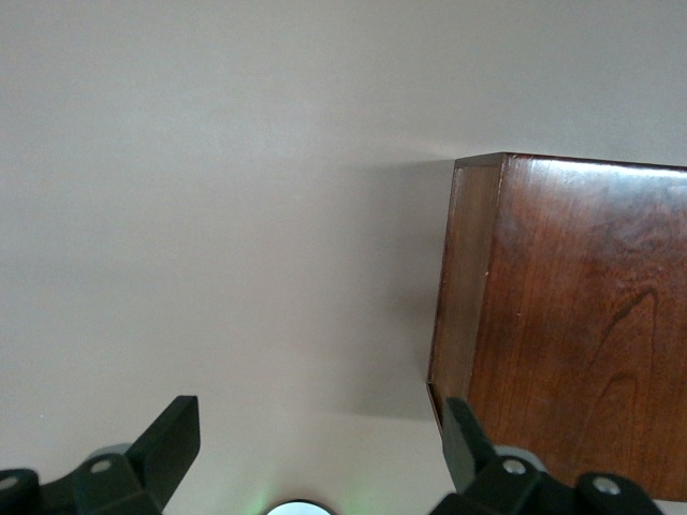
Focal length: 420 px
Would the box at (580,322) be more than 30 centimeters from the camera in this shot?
yep
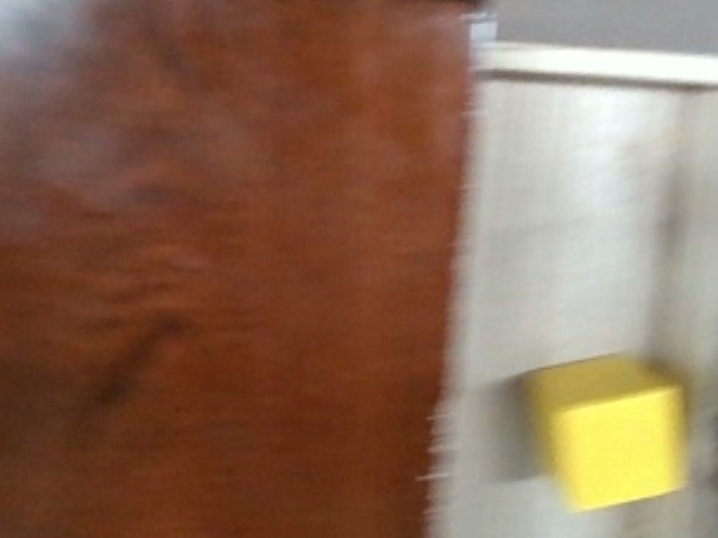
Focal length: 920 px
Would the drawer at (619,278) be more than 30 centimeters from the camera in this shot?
yep
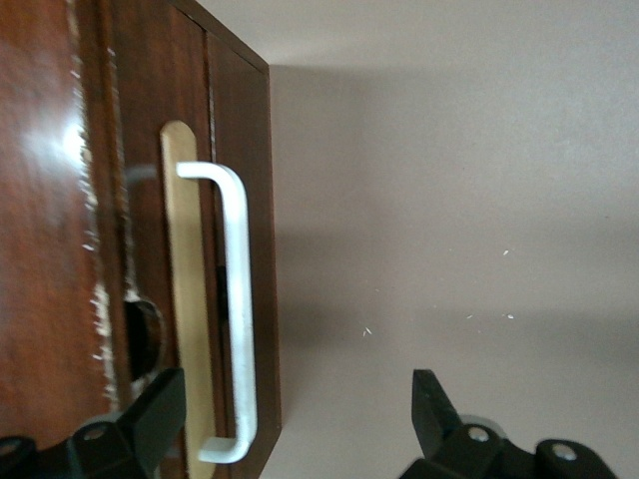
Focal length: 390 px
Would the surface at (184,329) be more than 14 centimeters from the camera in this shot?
yep
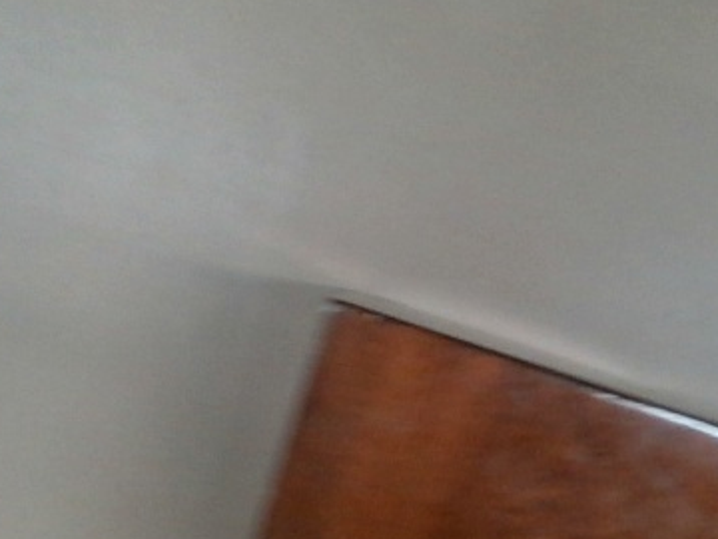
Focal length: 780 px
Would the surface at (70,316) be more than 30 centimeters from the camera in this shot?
yep
